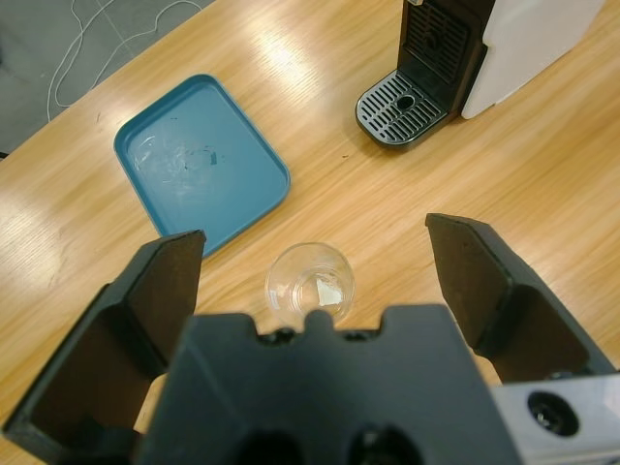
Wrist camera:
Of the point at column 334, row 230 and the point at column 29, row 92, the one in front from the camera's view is the point at column 334, row 230.
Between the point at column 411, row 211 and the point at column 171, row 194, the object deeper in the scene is the point at column 171, row 194.
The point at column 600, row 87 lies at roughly 30.9 cm from the camera.
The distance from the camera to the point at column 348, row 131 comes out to 34.9 cm.
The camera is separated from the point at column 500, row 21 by 20.5 cm.
